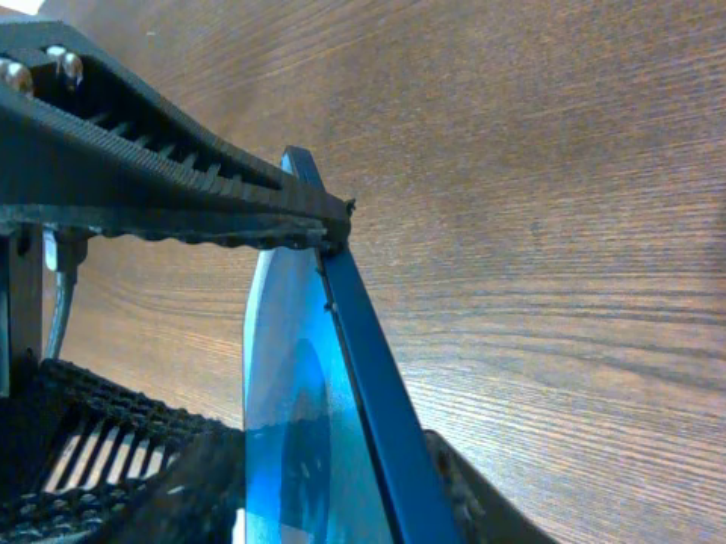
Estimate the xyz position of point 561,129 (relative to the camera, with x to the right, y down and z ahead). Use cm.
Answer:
(7.8, -5.6, 19.8)

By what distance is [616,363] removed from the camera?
0.18 m

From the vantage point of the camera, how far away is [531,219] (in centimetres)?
20.6

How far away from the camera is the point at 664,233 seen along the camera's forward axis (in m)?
0.18

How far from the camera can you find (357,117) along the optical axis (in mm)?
269

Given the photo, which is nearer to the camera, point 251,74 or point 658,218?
point 658,218

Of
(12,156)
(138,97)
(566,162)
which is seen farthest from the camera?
(566,162)

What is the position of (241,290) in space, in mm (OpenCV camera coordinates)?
(-85, 13, 337)

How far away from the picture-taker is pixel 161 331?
41.5 cm

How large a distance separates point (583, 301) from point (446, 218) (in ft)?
0.23

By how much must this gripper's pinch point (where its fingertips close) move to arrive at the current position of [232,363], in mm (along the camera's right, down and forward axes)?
(-86, 31, 249)

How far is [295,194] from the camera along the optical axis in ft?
0.33

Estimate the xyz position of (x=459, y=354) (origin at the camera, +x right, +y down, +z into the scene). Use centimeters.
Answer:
(4.3, 3.7, 22.6)

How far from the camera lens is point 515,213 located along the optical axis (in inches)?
8.28

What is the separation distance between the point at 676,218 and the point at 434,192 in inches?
3.84

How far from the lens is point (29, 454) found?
0.12 metres

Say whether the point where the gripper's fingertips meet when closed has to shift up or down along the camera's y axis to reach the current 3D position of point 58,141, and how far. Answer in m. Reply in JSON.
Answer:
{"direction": "up", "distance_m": 0.053}

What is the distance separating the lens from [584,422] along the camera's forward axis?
0.627ft

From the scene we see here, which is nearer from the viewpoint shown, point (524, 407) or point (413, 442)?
point (413, 442)

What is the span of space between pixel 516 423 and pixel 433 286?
0.07 m

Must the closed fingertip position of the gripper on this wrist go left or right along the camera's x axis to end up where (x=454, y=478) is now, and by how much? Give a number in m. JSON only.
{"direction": "right", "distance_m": 0.021}

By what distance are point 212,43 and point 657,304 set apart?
13.64 inches

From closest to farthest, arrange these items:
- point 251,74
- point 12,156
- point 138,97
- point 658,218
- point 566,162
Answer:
point 12,156 → point 138,97 → point 658,218 → point 566,162 → point 251,74

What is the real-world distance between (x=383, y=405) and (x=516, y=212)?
0.15 m

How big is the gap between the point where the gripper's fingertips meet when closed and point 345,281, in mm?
33

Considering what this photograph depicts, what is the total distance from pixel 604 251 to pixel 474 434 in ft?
0.31

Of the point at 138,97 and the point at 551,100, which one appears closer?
the point at 138,97
